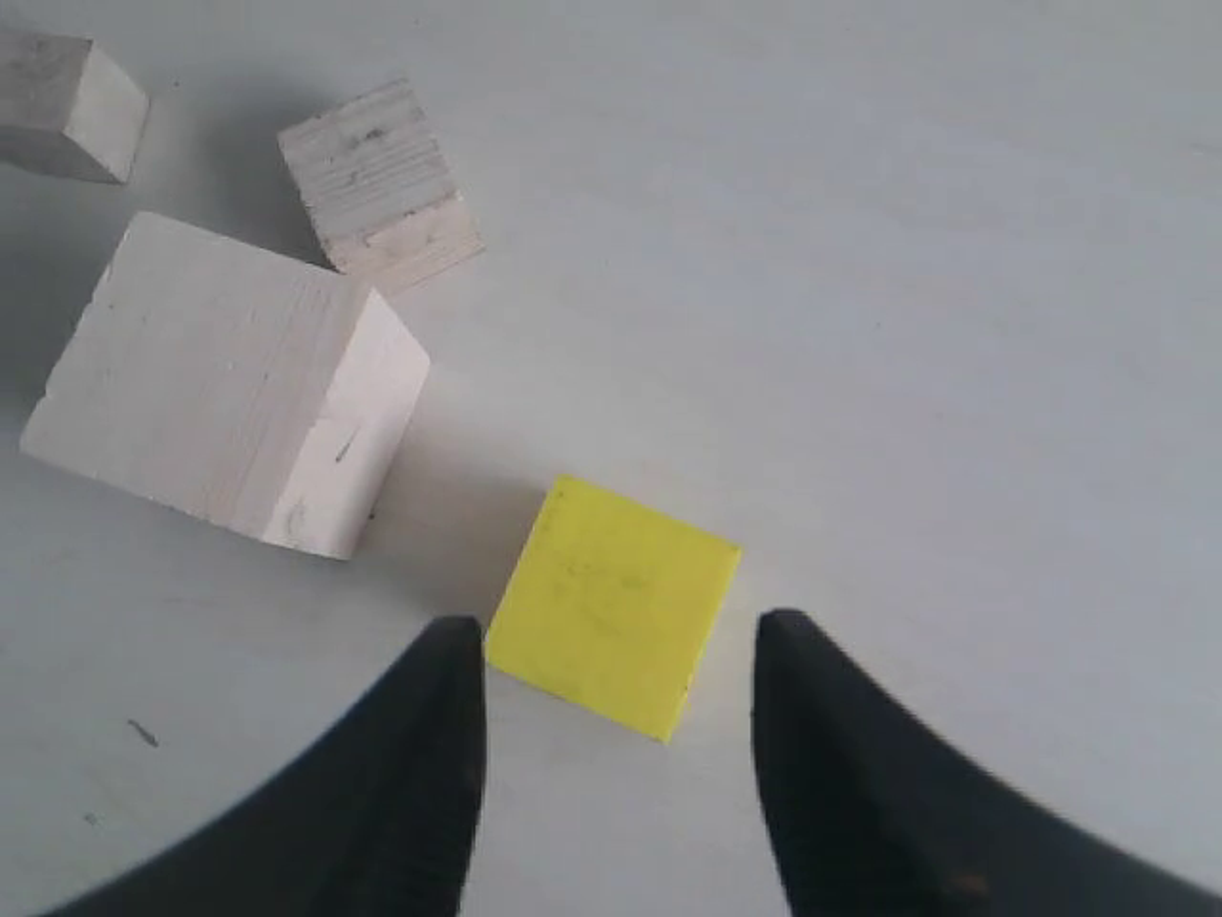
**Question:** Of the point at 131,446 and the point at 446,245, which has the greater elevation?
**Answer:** the point at 131,446

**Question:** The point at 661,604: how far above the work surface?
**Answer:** 6.0 cm

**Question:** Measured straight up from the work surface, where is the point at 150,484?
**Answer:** 8.0 cm

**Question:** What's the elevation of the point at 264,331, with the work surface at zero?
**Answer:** 8.1 cm

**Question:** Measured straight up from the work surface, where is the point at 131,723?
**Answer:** 0.0 cm

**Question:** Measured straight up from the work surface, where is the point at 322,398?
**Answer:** 8.1 cm

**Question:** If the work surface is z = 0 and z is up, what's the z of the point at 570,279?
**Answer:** 0.0 cm

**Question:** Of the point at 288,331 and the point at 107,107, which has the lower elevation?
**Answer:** the point at 107,107

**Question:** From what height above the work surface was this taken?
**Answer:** 33.9 cm

